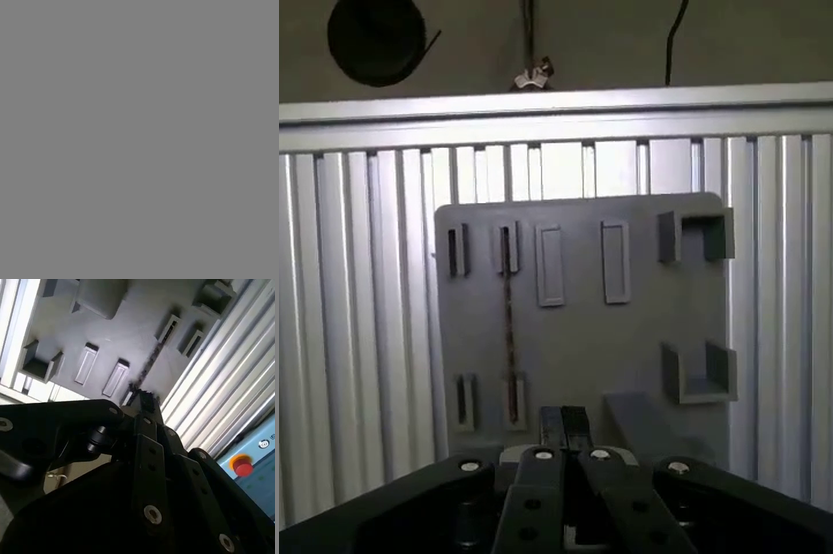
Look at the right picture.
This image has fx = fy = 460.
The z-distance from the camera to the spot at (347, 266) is 328 mm.
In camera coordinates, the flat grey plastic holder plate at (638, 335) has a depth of 335 mm.
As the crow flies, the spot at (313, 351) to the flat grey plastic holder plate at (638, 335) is 242 mm.
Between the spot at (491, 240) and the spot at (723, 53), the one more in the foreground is the spot at (491, 240).
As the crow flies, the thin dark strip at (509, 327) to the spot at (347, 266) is 129 mm.
